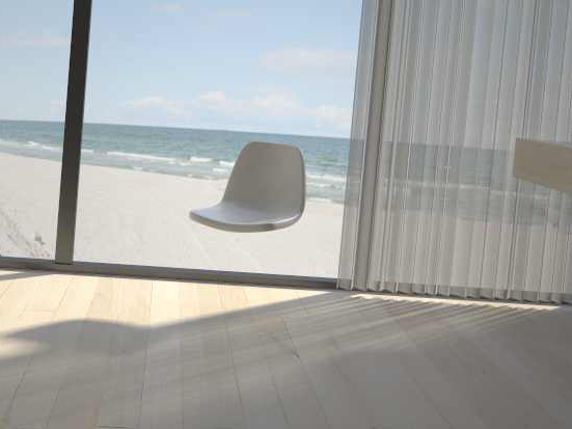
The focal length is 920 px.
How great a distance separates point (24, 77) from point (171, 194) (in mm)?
2895

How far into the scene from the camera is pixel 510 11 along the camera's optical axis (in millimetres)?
4135

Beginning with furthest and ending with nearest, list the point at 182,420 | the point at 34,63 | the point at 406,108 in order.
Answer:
the point at 34,63
the point at 406,108
the point at 182,420

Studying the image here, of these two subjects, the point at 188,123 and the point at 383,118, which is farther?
the point at 188,123

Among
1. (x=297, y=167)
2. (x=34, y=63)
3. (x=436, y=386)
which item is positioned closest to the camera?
(x=436, y=386)

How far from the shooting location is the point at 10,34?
1349 centimetres

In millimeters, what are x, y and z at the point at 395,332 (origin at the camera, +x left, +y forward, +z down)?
(-421, 3647, 455)

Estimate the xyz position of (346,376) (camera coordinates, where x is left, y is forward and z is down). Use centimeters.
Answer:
(-19, 305, 52)

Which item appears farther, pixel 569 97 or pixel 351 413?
pixel 569 97

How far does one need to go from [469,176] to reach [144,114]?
34.6 feet

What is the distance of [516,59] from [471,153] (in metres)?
0.46

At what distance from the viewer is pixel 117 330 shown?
331cm

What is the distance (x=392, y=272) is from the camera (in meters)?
4.21

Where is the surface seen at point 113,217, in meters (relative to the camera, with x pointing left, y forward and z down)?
(2.70, 14.36, 0.05)

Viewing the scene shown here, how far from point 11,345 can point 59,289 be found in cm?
80

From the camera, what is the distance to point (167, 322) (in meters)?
3.48

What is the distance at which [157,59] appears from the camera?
14087 millimetres

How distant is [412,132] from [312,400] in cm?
172

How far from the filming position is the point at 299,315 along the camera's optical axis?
12.4ft

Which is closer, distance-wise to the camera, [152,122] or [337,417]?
[337,417]

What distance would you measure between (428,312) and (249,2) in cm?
1077

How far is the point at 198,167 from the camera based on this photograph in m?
14.4

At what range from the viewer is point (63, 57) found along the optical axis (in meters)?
13.8
